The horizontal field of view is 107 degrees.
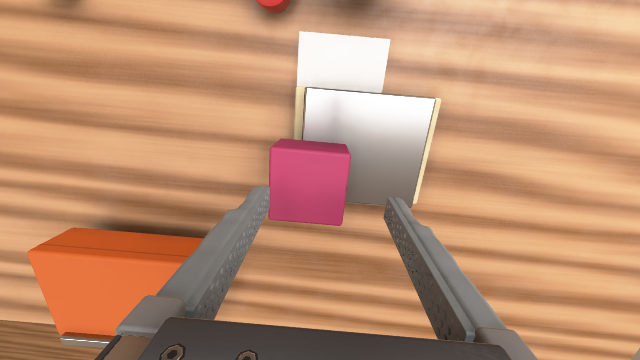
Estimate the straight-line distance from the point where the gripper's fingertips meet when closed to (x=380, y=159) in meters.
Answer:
0.109

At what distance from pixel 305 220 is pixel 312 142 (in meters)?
0.077

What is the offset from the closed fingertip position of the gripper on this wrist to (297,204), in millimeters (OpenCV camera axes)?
(-26, 6, 48)

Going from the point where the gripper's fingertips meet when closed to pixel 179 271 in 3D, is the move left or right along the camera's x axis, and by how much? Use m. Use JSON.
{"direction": "left", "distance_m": 0.055}

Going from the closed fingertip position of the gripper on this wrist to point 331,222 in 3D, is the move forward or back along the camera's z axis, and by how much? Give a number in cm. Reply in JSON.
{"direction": "forward", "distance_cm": 5.3}

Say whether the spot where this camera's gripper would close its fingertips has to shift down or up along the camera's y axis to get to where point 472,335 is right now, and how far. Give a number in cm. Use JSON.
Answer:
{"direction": "down", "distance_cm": 3.1}

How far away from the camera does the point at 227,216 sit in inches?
4.78

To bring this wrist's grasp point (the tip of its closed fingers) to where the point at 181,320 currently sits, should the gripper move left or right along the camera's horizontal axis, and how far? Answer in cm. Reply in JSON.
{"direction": "left", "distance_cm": 3.8}

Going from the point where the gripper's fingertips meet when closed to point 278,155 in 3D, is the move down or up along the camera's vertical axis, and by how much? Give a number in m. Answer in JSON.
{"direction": "up", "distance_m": 0.037}

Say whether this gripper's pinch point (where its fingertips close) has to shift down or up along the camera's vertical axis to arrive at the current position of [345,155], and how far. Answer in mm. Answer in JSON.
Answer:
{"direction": "up", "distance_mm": 36}

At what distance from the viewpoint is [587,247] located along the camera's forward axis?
12.15 inches

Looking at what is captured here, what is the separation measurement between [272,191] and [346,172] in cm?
6.8

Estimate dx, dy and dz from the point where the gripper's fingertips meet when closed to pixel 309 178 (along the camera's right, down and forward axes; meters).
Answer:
(-0.014, -0.017, 0.040)

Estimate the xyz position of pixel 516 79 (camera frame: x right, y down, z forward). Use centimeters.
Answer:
(20.2, -10.3, 24.4)

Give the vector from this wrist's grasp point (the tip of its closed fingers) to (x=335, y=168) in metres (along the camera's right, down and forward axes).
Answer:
(0.008, -0.026, 0.036)

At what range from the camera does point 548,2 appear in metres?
0.222

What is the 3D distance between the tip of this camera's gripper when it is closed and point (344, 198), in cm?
4.9

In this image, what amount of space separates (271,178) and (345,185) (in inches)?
2.57

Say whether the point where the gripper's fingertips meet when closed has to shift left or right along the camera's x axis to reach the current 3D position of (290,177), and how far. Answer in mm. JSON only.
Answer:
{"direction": "left", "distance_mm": 31}

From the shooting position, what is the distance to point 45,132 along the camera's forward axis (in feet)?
0.903
